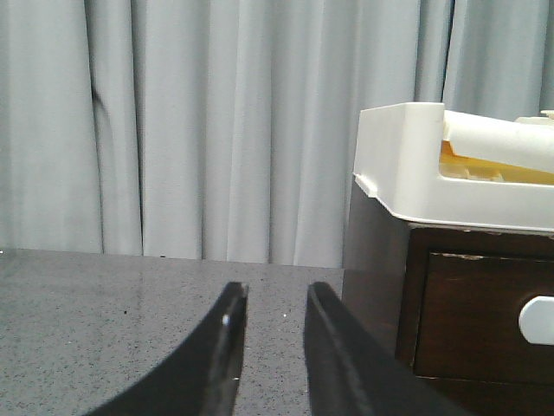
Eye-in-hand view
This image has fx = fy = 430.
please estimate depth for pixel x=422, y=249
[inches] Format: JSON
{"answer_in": 10.1}
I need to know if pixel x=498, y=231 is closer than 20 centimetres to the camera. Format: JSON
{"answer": false}
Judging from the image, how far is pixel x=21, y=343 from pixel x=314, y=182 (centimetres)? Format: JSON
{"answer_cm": 49.0}
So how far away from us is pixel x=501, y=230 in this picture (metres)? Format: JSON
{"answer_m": 0.256}
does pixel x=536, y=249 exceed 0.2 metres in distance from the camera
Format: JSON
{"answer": true}
